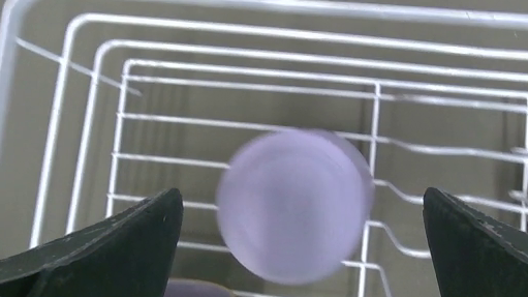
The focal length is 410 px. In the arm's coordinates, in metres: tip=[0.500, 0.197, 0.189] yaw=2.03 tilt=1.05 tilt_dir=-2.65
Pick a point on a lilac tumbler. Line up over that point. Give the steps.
Lilac tumbler: at (294, 196)
Spot straight below the gripper: (302, 197)
Gap right in the picture ≈ -0.003 m
Gap up in the picture ≈ 0.001 m
Picture right, in the arm's axes = (cos(yaw), sin(yaw)) = (cos(2.03), sin(2.03)) = (-0.443, 0.896)
Picture up, in the arm's axes = (-sin(yaw), cos(yaw)) = (-0.896, -0.443)
Move = gap right × picture right + gap up × picture up = -0.003 × (-0.443, 0.896) + 0.001 × (-0.896, -0.443) = (0.000, -0.003) m
New position = tip + move = (0.500, 0.197) + (0.000, -0.003) = (0.500, 0.194) m
Length of the move = √(0.000² + (-0.003)²) = 0.003 m
Lined up to begin with (within 0.02 m)? 0.003 < 0.02, so yes
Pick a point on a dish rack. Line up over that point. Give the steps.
Dish rack: at (356, 70)
Spot straight below the gripper: (302, 197)
Gap right in the picture ≈ 0.033 m
Gap up in the picture ≈ 0.105 m
Picture right, in the arm's axes = (cos(yaw), sin(yaw)) = (cos(2.03), sin(2.03)) = (-0.443, 0.896)
Picture up, in the arm's axes = (-sin(yaw), cos(yaw)) = (-0.896, -0.443)
Move = gap right × picture right + gap up × picture up = 0.033 × (-0.443, 0.896) + 0.105 × (-0.896, -0.443) = (-0.109, -0.017) m
New position = tip + move = (0.500, 0.197) + (-0.109, -0.017) = (0.391, 0.180) m
Length of the move = √((-0.109)² + (-0.017)²) = 0.110 m
Lined up to begin with (within 0.02 m)? 0.110 ≥ 0.02, so no
